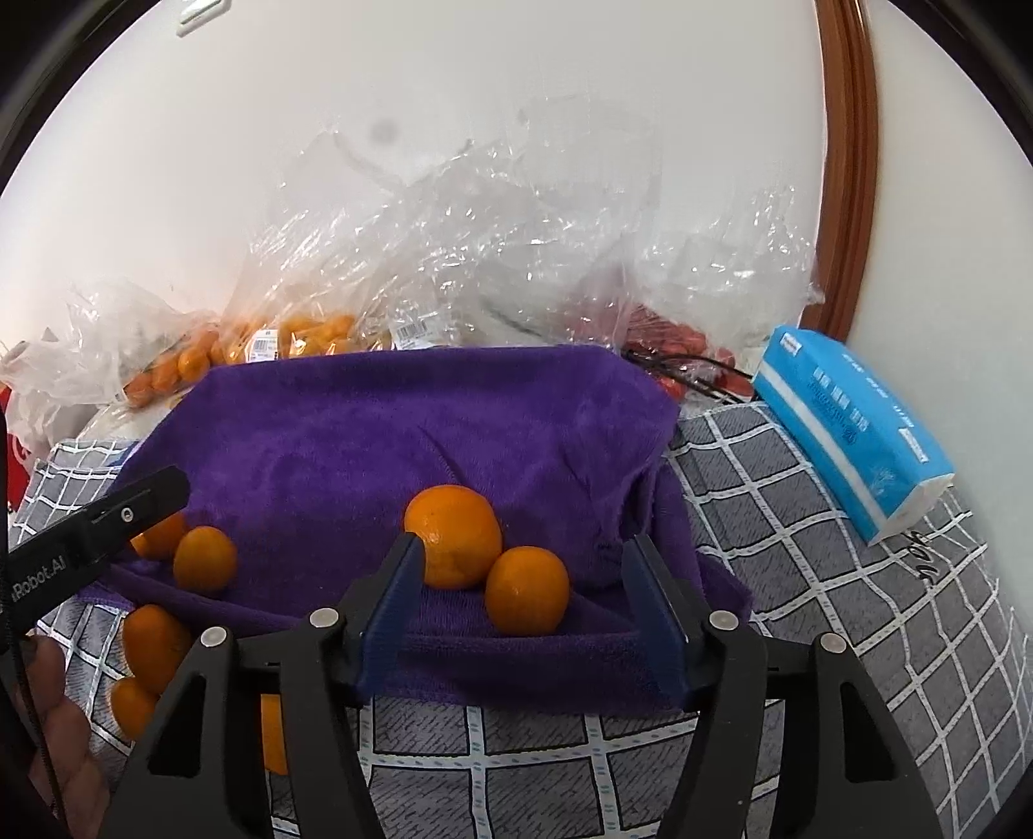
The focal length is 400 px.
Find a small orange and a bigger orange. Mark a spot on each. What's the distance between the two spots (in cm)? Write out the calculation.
Small orange: at (527, 588), depth ≈ 13.3 cm
Bigger orange: at (454, 532), depth ≈ 14.3 cm
Gap across the image ≈ 3.2 cm
Depth gap = 14.3 − 13.3 = 1.0 cm
Distance = √(gap across the image² + depth gap²) = √(3.2² + 1.0²) = 3.4 cm
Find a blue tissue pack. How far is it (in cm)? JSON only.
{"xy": [853, 439], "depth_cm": 17.2}
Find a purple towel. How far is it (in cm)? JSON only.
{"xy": [387, 445], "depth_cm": 23.3}
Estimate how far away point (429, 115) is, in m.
0.284
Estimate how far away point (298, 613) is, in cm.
14.3
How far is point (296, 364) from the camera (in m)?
0.261
